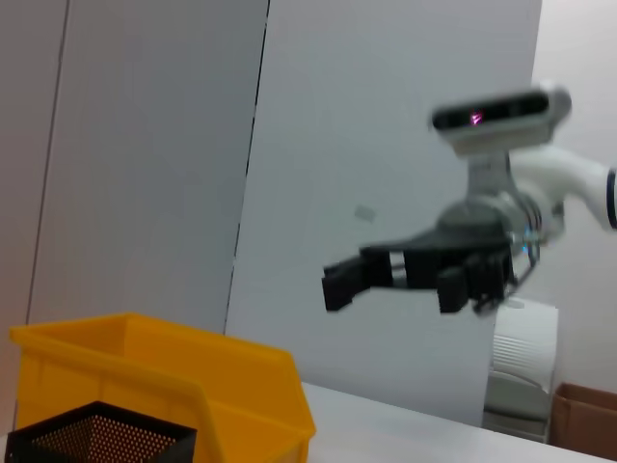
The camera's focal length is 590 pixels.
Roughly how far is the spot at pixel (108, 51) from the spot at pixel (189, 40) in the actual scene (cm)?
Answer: 15.1 cm
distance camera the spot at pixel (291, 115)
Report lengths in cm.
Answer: 89.9 cm
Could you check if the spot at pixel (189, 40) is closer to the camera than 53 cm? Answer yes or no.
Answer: No
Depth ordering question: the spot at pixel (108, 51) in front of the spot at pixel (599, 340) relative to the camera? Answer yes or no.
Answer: Yes
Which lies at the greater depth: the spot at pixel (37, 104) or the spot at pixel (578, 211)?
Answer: The spot at pixel (578, 211)
